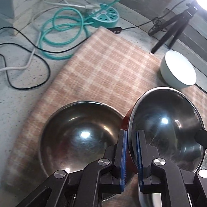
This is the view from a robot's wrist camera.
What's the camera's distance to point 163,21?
Roughly 41.5 cm from the viewpoint.
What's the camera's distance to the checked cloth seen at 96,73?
Roughly 31.3 cm from the viewpoint.
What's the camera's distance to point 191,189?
Roughly 5.9 cm from the viewpoint.
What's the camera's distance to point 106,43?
Roughly 35.4 cm from the viewpoint.
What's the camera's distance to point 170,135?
Roughly 16.8 cm from the viewpoint.
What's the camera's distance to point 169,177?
Roughly 6.1 cm from the viewpoint.
